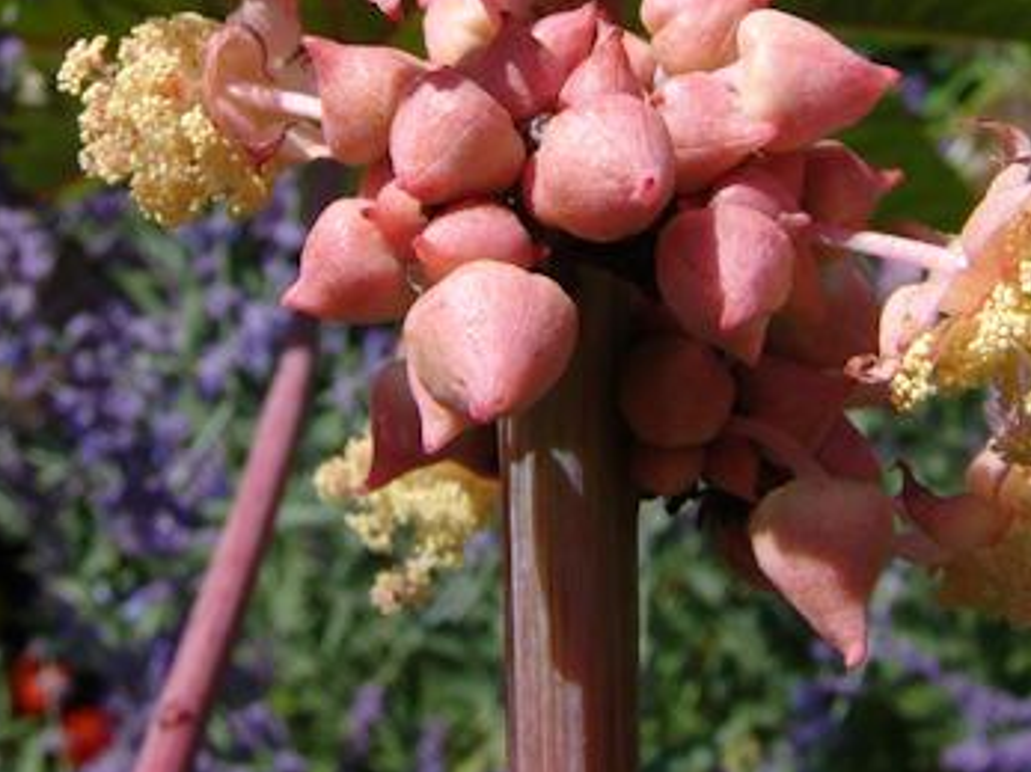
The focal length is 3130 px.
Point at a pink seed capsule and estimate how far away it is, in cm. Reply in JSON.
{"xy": [827, 553], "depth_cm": 19.3}
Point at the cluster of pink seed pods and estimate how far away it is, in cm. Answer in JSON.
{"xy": [610, 185], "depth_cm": 18.7}
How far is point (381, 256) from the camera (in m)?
0.196
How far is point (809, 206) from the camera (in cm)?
20.3
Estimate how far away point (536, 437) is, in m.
0.197
